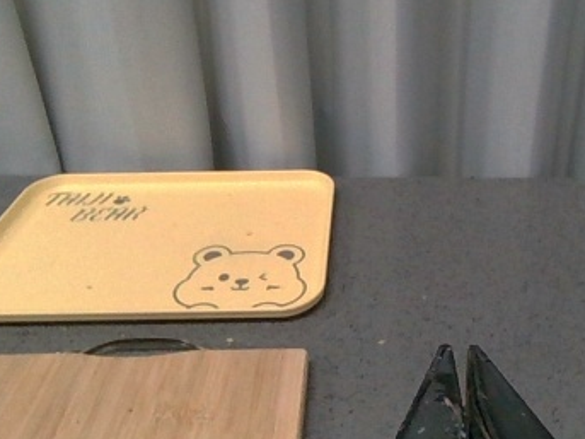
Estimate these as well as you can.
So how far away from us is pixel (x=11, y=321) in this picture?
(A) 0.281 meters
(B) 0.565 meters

(B)

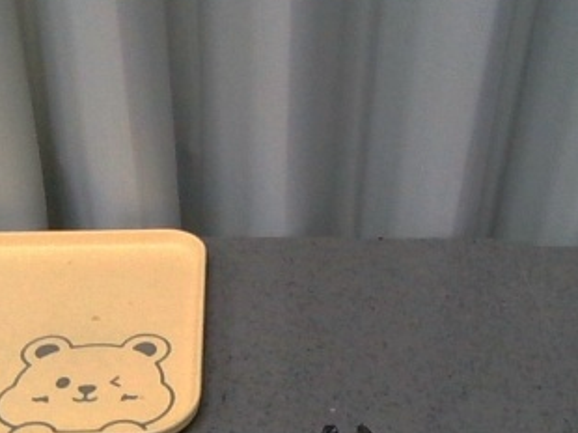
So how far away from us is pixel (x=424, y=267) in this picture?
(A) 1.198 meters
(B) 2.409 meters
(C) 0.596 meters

(C)

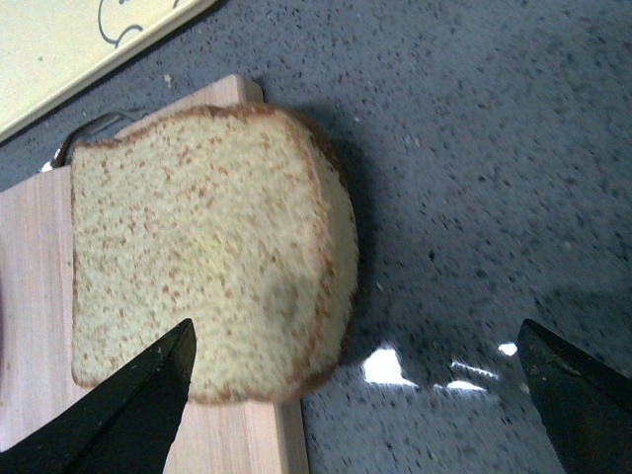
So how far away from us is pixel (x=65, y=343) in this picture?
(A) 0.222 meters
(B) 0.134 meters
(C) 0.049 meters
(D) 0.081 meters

(A)

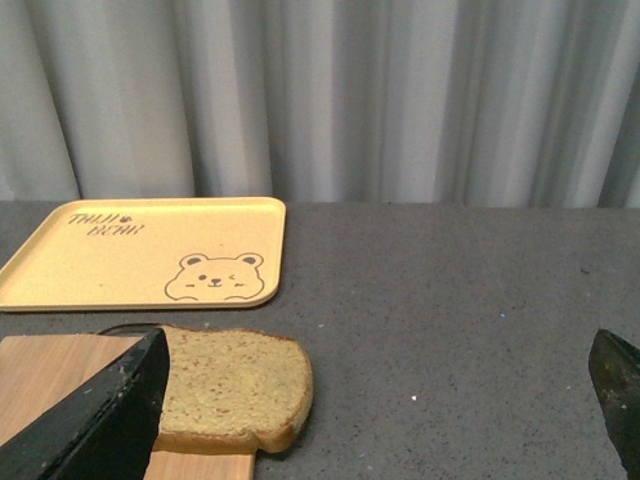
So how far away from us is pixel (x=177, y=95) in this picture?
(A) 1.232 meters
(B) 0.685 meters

(B)

